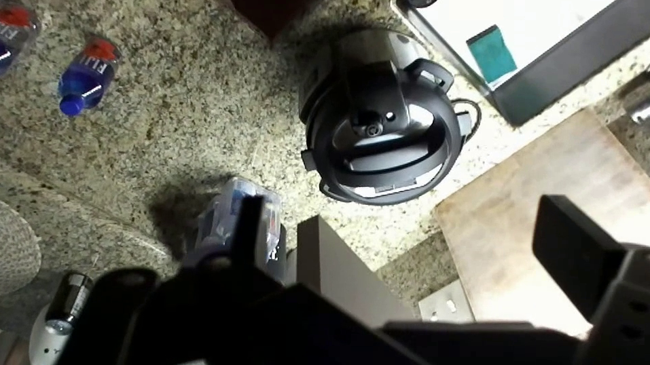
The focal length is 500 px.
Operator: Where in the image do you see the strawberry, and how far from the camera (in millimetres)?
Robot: no strawberry visible
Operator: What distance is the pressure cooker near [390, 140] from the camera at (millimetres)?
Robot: 720
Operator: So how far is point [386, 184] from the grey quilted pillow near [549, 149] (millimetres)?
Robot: not found
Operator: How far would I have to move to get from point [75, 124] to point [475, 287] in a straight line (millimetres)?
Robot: 852
